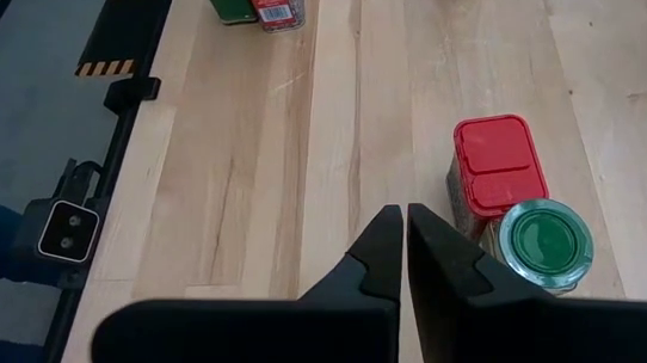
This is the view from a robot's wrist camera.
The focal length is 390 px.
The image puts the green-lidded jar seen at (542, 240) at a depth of 7.5 inches.
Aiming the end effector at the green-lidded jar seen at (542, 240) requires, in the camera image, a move down.
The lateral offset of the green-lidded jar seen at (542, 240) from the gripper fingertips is 3.0 inches to the right.
